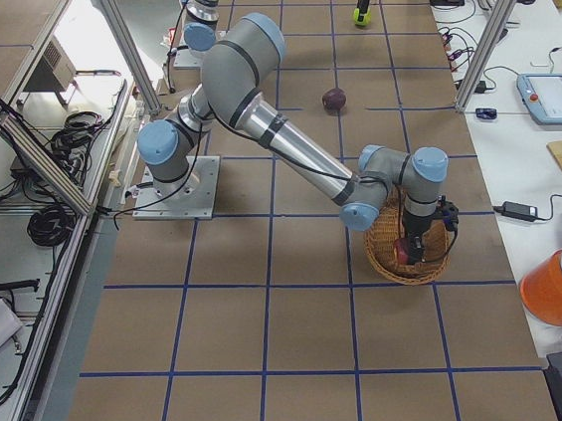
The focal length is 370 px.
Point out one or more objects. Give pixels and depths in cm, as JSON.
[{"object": "coiled black cables", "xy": [49, 225], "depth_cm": 199.2}, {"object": "aluminium frame post", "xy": [498, 21], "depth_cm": 110.1}, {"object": "black laptop power brick", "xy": [524, 212], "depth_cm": 124.8}, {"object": "small blue device", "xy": [480, 112], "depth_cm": 149.5}, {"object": "blue teach pendant", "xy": [551, 99], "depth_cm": 151.4}, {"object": "aluminium frame rail", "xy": [23, 142], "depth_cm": 152.9}]
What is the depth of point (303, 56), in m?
1.584
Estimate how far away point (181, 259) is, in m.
1.113
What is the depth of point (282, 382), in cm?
93.4
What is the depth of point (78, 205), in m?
1.923
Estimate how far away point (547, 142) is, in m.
1.431
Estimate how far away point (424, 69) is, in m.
1.538
